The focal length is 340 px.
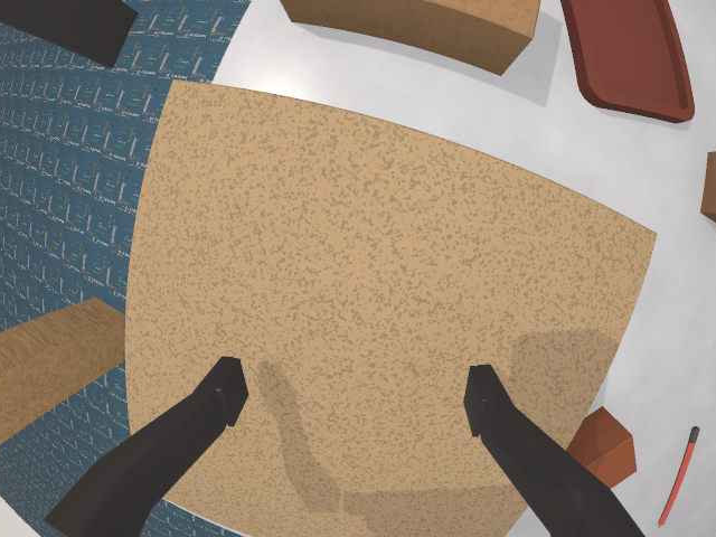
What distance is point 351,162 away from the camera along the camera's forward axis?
0.113 meters

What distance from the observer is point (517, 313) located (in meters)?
0.116

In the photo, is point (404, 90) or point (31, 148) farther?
point (31, 148)

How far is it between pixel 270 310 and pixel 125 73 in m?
1.371

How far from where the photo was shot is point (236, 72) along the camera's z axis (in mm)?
155

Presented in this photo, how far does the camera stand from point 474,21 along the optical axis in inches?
4.13

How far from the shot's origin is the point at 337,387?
4.99 inches

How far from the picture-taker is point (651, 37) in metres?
0.122

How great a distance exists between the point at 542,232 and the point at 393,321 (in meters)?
0.063

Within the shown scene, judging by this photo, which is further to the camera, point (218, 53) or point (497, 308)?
point (218, 53)

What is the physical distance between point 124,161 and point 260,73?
1.158 m

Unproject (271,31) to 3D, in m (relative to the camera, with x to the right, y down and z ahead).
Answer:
(-0.050, -0.127, 0.150)

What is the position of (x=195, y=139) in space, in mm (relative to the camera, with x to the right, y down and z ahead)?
(-64, -49, 116)

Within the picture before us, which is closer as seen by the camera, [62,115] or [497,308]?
[497,308]

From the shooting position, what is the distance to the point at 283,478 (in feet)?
0.453

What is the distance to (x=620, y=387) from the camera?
16.3 cm

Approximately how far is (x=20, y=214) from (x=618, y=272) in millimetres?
2007
